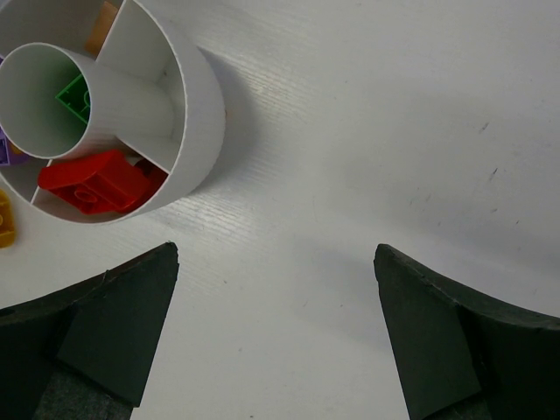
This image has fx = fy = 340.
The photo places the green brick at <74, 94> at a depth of 21.8 centimeters.
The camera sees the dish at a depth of 21.1 centimeters.
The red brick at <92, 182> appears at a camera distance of 19.4 centimeters.
